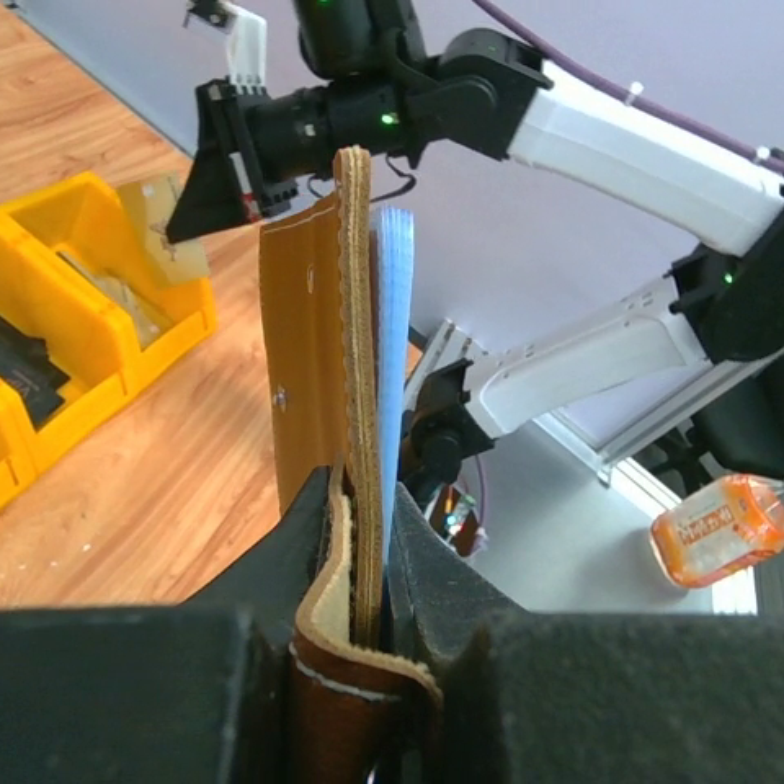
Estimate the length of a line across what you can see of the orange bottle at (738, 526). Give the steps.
Real span ≈ 10.5 cm
Endpoints: (717, 479), (755, 562)
Apparent span = sqrt((755 - 717)^2 + (562 - 479)^2) = 91 px
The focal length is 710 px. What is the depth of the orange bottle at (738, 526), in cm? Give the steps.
Depth = focal length * real span / apparent span = 710 * 10.5 / 91 = 81.9 cm
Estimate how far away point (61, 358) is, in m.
0.588
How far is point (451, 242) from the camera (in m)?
0.912
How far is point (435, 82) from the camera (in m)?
0.437
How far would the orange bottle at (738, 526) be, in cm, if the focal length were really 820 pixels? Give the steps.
Depth = focal length * real span / apparent span = 820 * 10.5 / 91 = 94.6 cm
